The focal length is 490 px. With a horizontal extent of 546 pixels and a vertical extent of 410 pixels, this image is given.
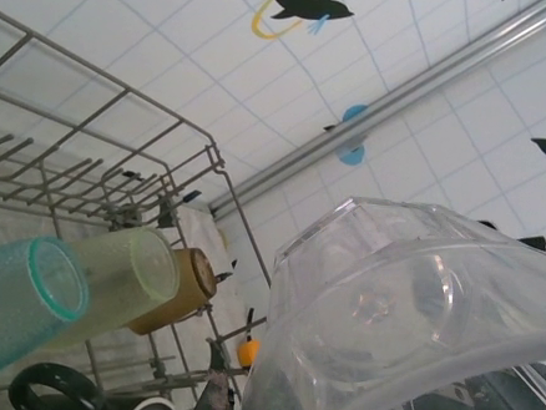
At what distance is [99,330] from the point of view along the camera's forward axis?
0.35 meters

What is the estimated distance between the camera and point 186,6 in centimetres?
50.7

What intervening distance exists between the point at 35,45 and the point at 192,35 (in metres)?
0.17

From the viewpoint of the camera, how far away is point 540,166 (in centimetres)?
76.9

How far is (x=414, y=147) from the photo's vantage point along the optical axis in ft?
2.78

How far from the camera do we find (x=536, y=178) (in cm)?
76.8

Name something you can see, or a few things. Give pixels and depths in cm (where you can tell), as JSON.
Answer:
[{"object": "held tumbler", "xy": [441, 345]}, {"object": "rack", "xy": [31, 57], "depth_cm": 47.6}]

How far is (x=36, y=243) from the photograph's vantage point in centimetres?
27.2

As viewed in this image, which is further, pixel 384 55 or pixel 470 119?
pixel 470 119

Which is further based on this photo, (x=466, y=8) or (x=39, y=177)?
(x=466, y=8)

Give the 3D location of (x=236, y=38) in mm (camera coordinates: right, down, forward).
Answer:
(-44, -194, 580)

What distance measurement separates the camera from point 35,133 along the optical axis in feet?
1.86

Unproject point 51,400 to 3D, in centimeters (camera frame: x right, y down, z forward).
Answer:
(-13.6, 12.0, 28.3)

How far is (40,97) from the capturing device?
20.71 inches

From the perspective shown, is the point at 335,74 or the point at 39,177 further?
the point at 335,74

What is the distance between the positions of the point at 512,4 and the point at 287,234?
1.658 feet

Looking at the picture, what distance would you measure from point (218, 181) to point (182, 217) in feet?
0.41

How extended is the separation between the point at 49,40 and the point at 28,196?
160 mm
